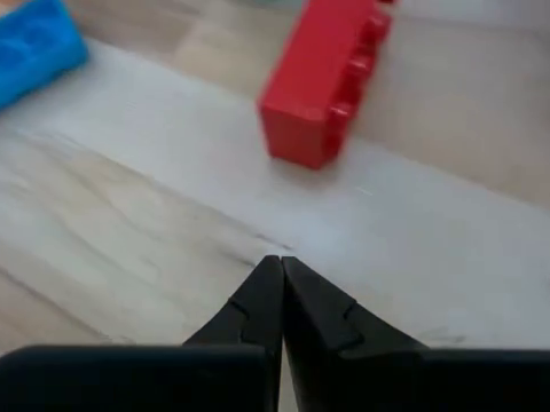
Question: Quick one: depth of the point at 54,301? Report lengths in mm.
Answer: About 124 mm

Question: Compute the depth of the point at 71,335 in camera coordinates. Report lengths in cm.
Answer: About 12.0 cm

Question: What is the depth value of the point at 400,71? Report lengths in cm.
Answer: About 13.9 cm

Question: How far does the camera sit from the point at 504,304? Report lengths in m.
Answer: About 0.113 m

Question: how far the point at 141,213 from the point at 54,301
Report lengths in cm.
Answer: About 4.3 cm

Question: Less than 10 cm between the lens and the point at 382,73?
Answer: No

